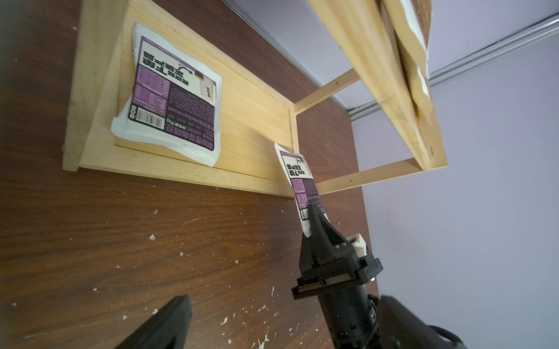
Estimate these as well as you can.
In camera coordinates, the spot at pixel <75, 138> has a depth of 11.4 cm.
As far as I can tell, the spot at pixel <220, 323> is 22.9 cm from the camera.
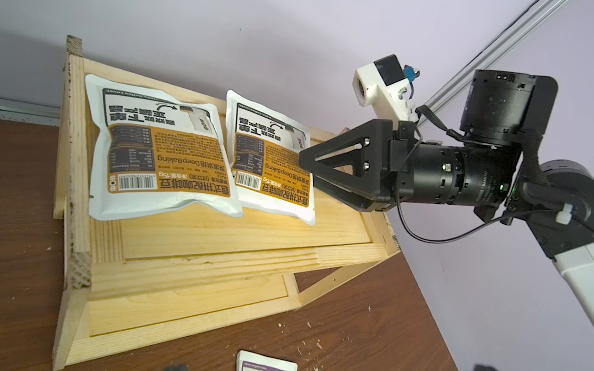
In camera coordinates, the spot at pixel <362, 92> has a depth of 31.2 cm.
As far as I can tell, the spot at pixel <74, 216> is 17.4 cm from the camera.
